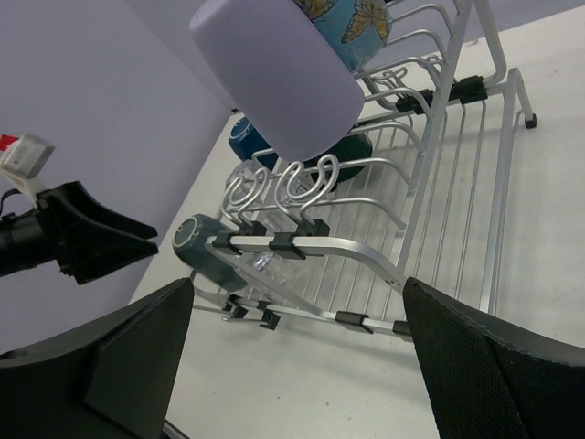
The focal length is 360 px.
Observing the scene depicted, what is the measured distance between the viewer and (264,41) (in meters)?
0.197

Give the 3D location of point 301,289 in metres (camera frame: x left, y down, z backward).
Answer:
(-0.002, 0.092, -0.517)

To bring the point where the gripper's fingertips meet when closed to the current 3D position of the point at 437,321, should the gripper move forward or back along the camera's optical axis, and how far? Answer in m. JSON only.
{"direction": "back", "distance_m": 0.053}

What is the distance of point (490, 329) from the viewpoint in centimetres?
8.1

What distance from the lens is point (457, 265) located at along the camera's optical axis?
39.9 cm

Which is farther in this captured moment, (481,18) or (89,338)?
(481,18)

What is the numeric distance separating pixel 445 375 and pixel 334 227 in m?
0.456

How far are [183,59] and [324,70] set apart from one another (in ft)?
2.856

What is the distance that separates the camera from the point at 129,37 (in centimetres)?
85.0

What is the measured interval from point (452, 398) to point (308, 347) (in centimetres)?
39.7

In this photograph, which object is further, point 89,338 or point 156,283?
point 156,283

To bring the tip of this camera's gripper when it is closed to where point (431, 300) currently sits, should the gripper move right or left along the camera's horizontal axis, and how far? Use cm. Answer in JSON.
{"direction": "right", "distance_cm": 4.0}

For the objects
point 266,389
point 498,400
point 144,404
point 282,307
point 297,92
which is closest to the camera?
point 498,400

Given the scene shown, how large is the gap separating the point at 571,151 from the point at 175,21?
84.0cm

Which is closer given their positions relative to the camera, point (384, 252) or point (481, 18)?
point (481, 18)

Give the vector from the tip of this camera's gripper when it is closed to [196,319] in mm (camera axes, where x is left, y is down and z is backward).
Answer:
(36, 17, 18)

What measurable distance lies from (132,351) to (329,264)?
0.435 meters

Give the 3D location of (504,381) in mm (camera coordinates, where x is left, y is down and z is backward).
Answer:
(-37, 28, -65)

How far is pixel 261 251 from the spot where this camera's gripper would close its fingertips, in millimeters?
86

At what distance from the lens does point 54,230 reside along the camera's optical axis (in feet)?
1.193

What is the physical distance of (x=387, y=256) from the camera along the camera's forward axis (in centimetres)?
46.2

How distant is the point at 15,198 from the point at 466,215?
800 millimetres

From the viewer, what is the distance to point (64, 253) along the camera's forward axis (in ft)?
1.206

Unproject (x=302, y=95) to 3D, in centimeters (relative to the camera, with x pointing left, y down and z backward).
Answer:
(-0.1, -7.9, -21.8)

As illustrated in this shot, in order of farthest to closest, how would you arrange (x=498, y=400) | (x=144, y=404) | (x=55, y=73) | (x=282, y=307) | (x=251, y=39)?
(x=55, y=73) → (x=282, y=307) → (x=251, y=39) → (x=144, y=404) → (x=498, y=400)

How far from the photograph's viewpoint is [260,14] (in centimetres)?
19.2

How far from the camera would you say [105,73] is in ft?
2.666
